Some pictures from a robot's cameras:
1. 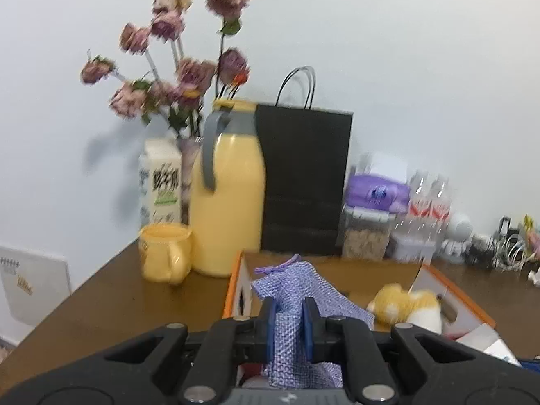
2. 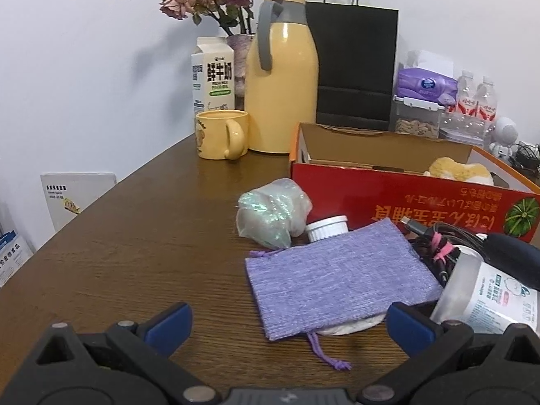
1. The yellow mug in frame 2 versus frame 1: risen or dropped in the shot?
Risen
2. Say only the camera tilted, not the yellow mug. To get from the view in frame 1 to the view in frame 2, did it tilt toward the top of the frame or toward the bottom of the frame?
Toward the bottom of the frame
